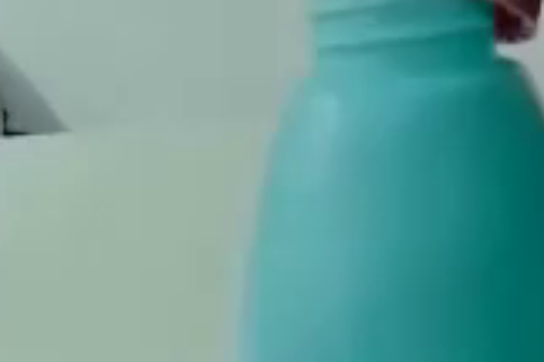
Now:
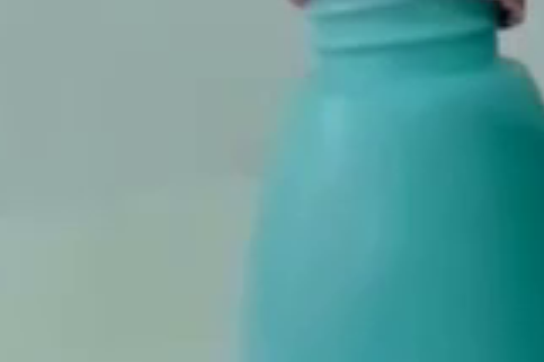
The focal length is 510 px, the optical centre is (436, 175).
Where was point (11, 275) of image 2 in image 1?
[148, 191]
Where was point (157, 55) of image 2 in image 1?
out of view
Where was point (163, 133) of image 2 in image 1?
[302, 59]
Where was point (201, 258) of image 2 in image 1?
hidden
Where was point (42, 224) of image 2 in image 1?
[182, 143]
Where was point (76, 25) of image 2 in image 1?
out of view
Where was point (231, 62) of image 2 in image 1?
out of view
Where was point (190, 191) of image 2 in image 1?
hidden
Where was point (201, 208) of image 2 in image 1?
hidden
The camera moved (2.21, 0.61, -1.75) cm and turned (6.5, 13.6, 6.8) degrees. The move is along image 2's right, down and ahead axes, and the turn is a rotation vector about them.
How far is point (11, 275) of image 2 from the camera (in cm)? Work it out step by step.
Same point in image 1: (148, 191)
Lens distortion: too large to triangulate
Depth by eye ≈ 33.7 cm
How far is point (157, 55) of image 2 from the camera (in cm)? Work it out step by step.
Same point in image 1: out of view, so can't triangulate
Depth by eye ≈ 102.6 cm
